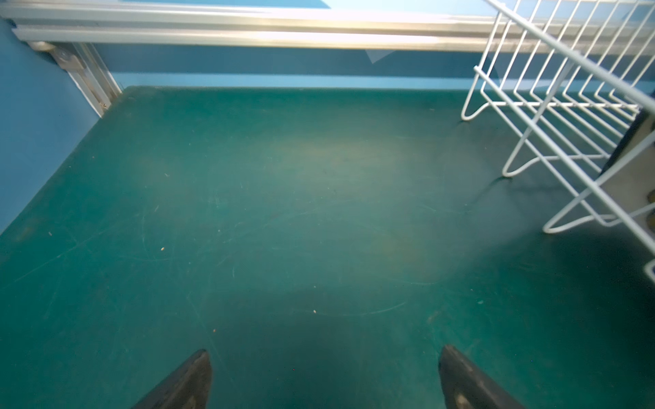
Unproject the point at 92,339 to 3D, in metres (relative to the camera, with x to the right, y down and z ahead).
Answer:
(-0.153, 0.069, 0.151)

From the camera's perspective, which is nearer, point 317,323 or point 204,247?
point 317,323

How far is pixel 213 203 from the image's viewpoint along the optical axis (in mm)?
213

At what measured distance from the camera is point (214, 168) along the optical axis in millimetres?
241

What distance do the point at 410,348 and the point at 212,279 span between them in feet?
0.49

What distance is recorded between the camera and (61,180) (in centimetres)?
22.9

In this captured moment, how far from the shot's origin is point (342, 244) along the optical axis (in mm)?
192

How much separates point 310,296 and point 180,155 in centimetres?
20.8

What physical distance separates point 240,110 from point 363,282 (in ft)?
0.87

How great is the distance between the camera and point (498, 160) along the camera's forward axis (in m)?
0.27

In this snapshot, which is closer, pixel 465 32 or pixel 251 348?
pixel 251 348

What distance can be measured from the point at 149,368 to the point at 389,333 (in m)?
0.15

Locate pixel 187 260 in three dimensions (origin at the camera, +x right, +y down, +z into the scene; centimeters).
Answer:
(-10.7, 2.4, 18.2)

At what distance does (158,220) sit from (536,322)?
313mm

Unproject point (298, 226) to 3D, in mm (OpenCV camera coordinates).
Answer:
(-21, -1, 201)

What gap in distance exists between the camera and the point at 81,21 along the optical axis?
0.25 meters

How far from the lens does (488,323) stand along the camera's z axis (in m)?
0.17

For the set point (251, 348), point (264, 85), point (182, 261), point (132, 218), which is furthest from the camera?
point (264, 85)

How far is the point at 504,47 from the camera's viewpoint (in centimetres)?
29.0

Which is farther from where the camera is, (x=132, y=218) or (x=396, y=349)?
(x=132, y=218)

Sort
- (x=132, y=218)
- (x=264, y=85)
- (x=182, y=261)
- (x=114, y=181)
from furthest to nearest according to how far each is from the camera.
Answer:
(x=264, y=85) → (x=114, y=181) → (x=132, y=218) → (x=182, y=261)

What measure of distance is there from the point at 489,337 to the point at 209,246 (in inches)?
8.64

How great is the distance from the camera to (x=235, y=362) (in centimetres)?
14.4
